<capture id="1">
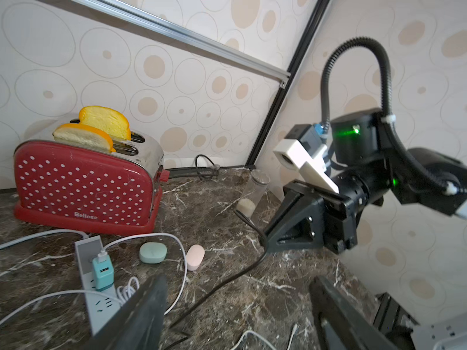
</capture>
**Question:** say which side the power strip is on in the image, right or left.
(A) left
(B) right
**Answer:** (A) left

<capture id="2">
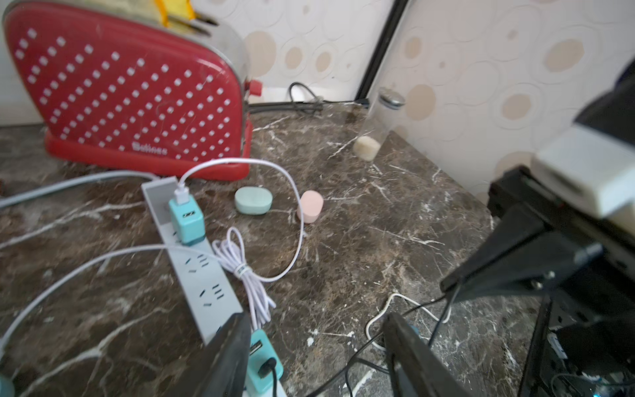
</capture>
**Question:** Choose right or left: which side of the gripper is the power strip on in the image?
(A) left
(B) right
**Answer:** (A) left

